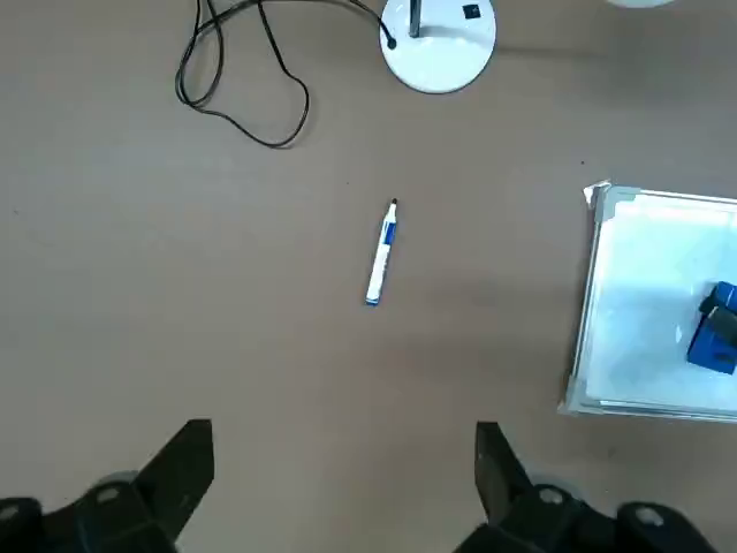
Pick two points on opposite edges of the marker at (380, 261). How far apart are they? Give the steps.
Actual size ~ 13.7 cm
Endpoints: (371, 305), (395, 198)
Apparent size = sqrt((395 - 371)**2 + (305 - 198)**2) = 110 px
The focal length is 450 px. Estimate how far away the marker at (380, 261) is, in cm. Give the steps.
Distance = focal length * actual size / apparent size = 450 * 13.7 / 110 = 56.0 cm
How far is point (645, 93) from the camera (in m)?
0.551
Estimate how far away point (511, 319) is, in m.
0.581
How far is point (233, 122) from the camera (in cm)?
54.6
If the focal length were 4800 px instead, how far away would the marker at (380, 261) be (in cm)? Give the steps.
Distance = focal length * actual size / apparent size = 4800 * 13.7 / 110 = 597.8 cm
